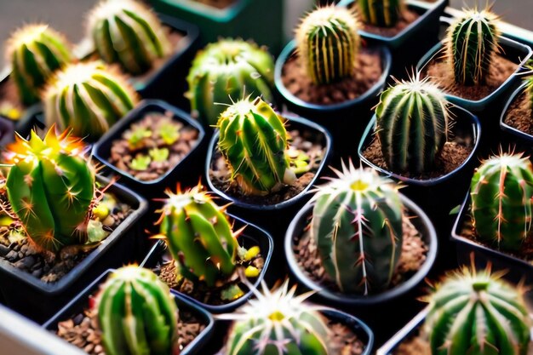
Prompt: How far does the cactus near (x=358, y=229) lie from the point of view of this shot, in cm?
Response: roughly 53.5 centimetres

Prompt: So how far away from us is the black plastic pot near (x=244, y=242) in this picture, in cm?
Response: roughly 60.8 centimetres

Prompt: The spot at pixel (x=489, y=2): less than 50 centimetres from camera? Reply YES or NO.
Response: NO

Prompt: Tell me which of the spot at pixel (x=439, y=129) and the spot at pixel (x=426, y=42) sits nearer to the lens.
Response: the spot at pixel (x=439, y=129)

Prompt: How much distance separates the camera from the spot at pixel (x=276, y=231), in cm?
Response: roughly 61.8 centimetres

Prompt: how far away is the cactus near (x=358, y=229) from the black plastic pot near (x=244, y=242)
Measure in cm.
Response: roughly 9.2 centimetres

